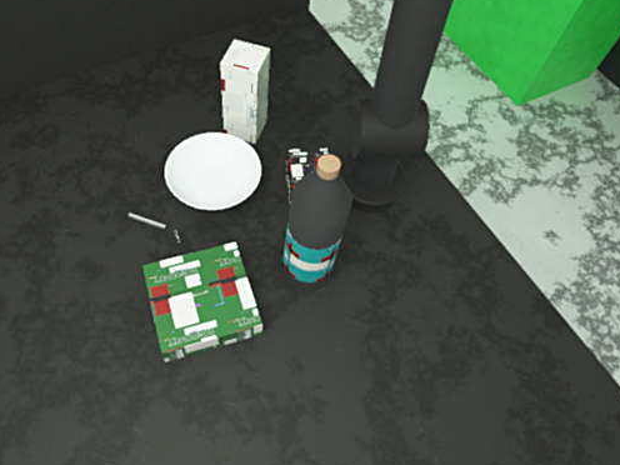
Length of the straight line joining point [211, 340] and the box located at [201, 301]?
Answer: 67 mm.
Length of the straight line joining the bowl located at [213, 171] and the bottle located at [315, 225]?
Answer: 379 mm.
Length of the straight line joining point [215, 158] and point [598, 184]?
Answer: 1610 mm.
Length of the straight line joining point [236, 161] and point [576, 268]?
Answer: 1344 mm.
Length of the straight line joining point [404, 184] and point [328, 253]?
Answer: 292 mm.
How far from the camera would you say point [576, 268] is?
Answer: 1858 mm.
